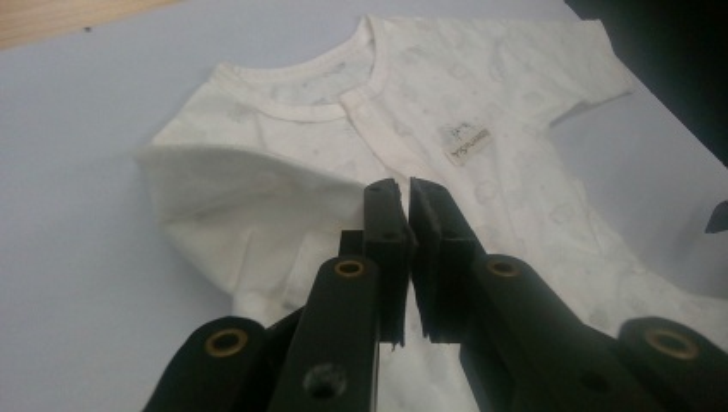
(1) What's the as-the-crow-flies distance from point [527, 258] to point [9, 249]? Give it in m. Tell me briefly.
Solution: From point [527, 258] to point [9, 249] it is 0.265 metres.
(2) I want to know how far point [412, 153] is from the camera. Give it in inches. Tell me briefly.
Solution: Point [412, 153] has a depth from the camera of 9.3 inches.
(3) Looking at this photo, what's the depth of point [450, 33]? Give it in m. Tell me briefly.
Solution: Relative to the camera, point [450, 33] sits at a depth of 0.295 metres.
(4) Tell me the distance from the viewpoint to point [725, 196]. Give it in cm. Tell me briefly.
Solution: The camera is separated from point [725, 196] by 33.5 centimetres.
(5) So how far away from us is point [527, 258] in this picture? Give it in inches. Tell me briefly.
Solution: Looking through the camera, point [527, 258] is about 9.3 inches away.
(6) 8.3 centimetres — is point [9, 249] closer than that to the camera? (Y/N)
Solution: N
